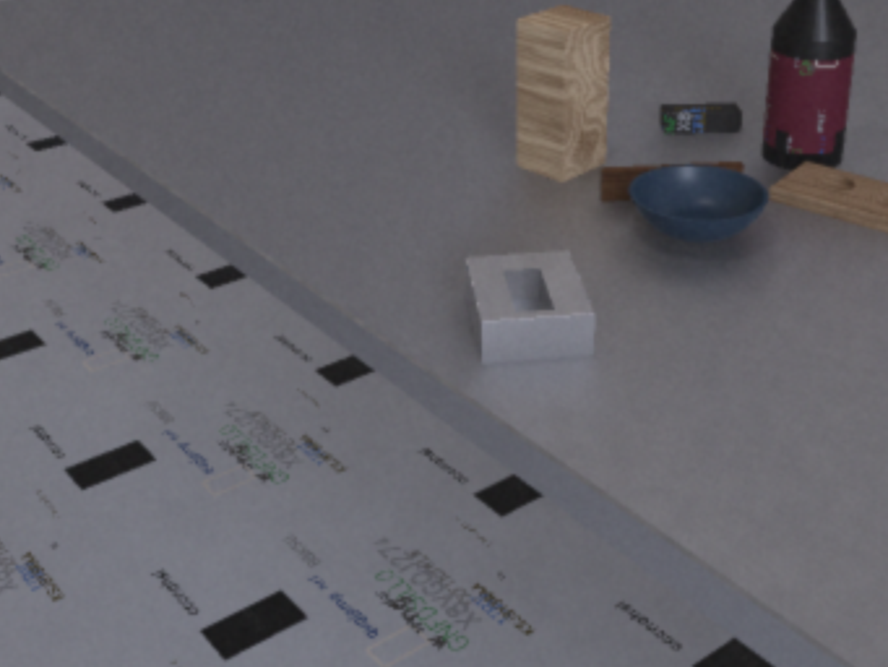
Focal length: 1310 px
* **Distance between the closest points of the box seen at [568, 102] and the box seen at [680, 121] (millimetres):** 81
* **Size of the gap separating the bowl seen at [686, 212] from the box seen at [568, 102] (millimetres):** 73
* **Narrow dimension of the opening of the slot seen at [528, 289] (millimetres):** 23
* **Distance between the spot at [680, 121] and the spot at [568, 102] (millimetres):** 147
